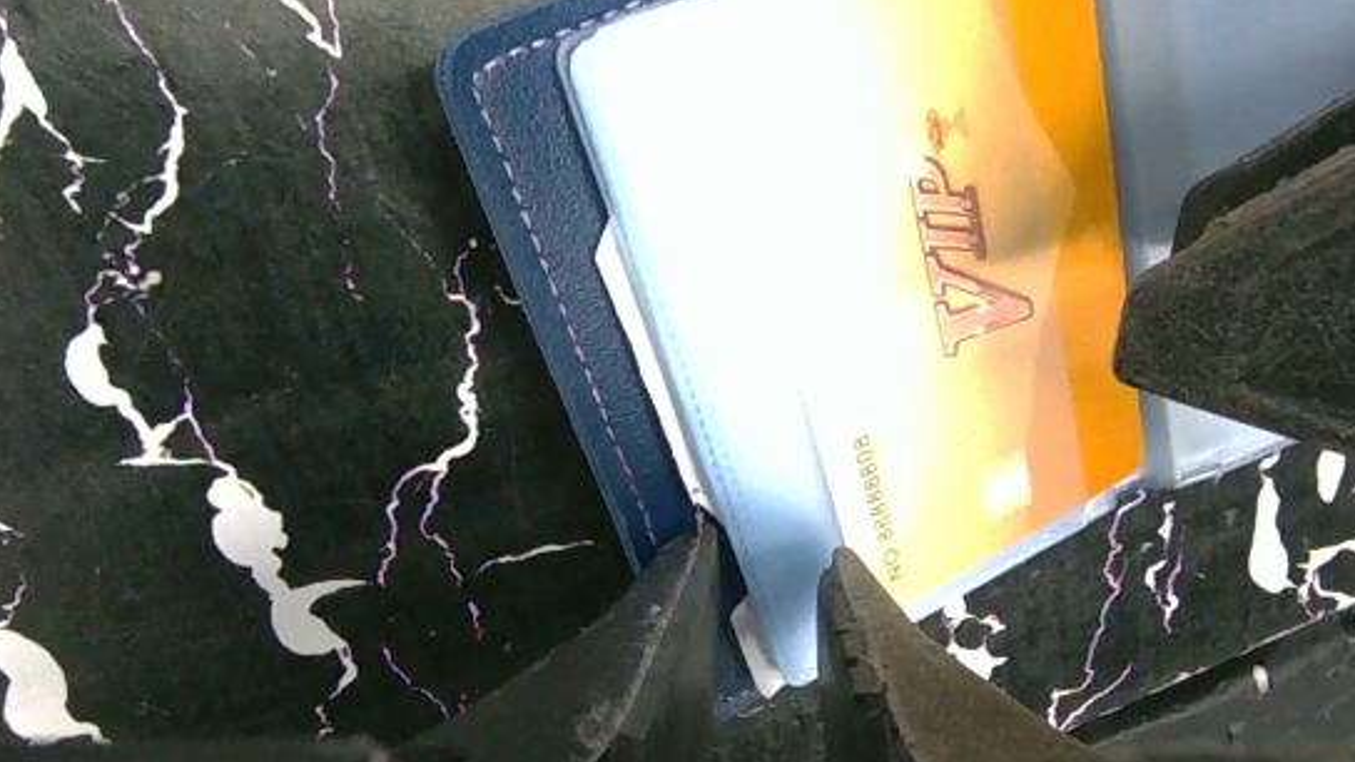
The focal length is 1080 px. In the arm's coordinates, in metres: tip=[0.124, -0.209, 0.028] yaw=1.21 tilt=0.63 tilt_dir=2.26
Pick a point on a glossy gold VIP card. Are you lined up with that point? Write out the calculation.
Glossy gold VIP card: at (977, 419)
Spot straight below the gripper: (750, 551)
Gap right in the image ≈ 0.034 m
Gap up in the image ≈ 0.017 m
Image right, in the arm's axes = (cos(yaw), sin(yaw)) = (cos(1.21), sin(1.21)) = (0.353, 0.936)
Image up, in the arm's axes = (-sin(yaw), cos(yaw)) = (-0.936, 0.353)
Move = gap right * image right + gap up * image up = 0.034 * (0.353, 0.936) + 0.017 * (-0.936, 0.353) = (-0.004, 0.038) m
Target = tip + move = (0.124, -0.209) + (-0.004, 0.038) = (0.120, -0.171) m
Distance to move = sqrt((-0.004)^2 + 0.038^2) = 0.038 m
Lined up (within 0.02 m)? 0.038 >= 0.02, so no
